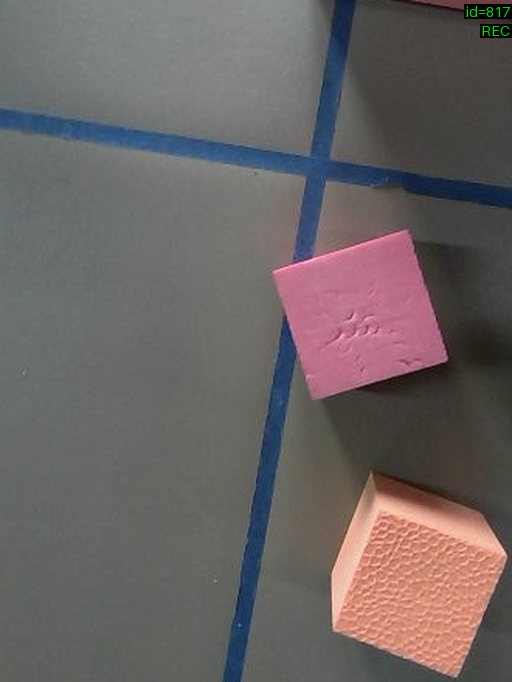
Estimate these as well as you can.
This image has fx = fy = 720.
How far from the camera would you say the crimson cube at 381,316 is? 12.1 inches
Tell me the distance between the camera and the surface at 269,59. 14.1 inches
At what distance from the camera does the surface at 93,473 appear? 15.2 inches
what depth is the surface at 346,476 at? 14.7 inches
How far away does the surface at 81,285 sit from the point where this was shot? 14.9 inches
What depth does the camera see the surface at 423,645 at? 12.4 inches
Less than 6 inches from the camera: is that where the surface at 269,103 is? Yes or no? no
